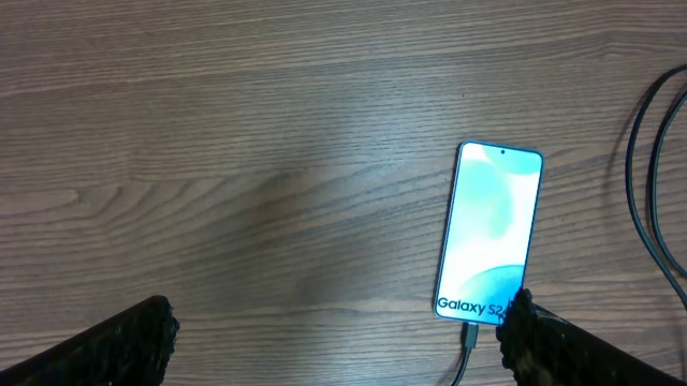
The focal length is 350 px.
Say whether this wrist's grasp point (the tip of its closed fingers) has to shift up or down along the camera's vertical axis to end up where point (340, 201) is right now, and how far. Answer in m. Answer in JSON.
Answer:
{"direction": "up", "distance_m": 0.027}

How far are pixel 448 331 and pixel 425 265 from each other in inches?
2.56

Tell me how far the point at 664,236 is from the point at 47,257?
556mm

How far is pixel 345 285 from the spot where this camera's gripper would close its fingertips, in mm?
221

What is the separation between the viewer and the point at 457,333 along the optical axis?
0.315 metres

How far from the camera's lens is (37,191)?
301 mm

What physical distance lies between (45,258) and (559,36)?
0.496 meters

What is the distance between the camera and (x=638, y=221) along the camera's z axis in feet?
0.996

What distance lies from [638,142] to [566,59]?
0.331ft

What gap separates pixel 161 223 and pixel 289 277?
0.122 metres

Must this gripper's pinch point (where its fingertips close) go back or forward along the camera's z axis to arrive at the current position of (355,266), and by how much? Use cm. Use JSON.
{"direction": "forward", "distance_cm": 21.6}

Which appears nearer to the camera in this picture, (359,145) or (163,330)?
(163,330)

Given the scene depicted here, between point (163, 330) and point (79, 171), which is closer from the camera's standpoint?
point (163, 330)

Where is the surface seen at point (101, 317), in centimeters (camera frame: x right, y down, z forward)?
(-21.6, 11.0, 30.6)

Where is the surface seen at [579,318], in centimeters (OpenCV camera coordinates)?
(21.6, 11.6, 31.8)

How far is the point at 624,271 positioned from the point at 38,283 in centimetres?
52.8

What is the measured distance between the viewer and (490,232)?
305 mm

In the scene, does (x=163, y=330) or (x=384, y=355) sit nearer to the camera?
(x=163, y=330)

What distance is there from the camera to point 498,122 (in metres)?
0.310

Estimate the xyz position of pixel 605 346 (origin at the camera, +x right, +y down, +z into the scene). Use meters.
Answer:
(0.051, 0.030, 0.067)

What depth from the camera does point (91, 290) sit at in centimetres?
30.5

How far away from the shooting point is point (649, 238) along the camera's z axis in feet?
1.046

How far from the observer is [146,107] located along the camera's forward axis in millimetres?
301

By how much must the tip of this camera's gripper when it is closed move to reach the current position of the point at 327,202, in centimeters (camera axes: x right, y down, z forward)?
(-1.4, -2.6, 21.3)

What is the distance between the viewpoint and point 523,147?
0.311 meters
